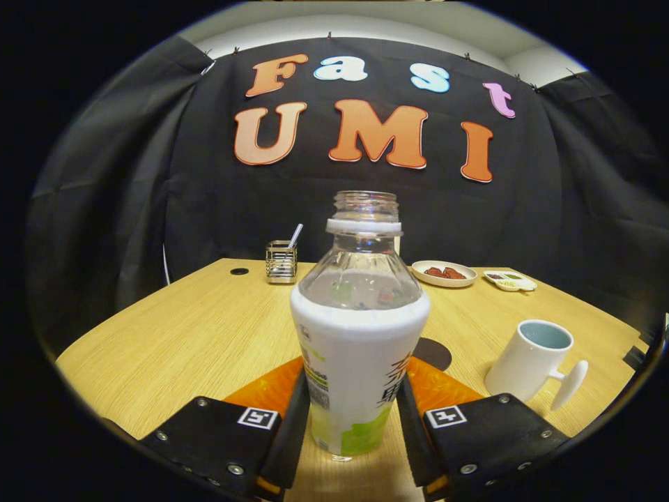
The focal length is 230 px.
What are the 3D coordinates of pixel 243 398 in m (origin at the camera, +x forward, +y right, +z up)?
(0.081, -0.046, -0.080)

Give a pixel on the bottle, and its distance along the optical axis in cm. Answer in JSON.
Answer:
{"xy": [357, 349], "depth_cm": 7.7}

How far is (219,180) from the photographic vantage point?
749 millimetres

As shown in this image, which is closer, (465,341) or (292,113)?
(465,341)

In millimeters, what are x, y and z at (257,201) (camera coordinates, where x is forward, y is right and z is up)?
(759, -273, 199)

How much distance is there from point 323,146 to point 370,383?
78.5 centimetres

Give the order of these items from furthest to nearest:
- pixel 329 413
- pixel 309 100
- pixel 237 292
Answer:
pixel 309 100 → pixel 237 292 → pixel 329 413

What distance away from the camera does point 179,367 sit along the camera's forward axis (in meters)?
0.198

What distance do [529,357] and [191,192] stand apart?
1.030 meters

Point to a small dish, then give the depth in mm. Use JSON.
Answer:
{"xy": [510, 280], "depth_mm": 498}

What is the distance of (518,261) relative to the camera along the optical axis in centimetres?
74.9

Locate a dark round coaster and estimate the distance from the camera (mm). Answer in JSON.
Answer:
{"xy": [435, 353], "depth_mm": 249}

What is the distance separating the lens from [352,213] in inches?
3.66

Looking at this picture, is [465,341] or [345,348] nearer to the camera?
[345,348]

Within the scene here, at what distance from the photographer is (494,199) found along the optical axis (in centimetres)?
70.9

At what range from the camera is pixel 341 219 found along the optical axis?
0.308 feet

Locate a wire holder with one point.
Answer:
(281,261)

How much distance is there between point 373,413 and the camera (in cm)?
9.5

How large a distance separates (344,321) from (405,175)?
2.468 ft

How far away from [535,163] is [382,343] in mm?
1176

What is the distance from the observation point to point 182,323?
30.0 centimetres

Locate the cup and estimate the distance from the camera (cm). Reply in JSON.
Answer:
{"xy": [533, 362], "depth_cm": 12.3}
